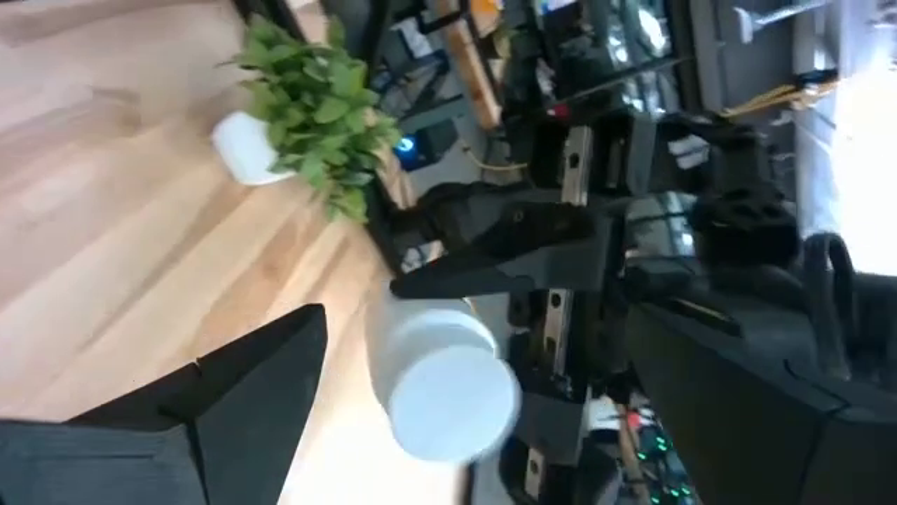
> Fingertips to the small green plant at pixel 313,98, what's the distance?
285 millimetres
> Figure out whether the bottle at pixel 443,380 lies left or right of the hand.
left
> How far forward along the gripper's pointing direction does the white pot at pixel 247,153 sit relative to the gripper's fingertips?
300 millimetres
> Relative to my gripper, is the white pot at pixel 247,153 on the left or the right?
left
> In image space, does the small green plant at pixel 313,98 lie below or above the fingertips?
above
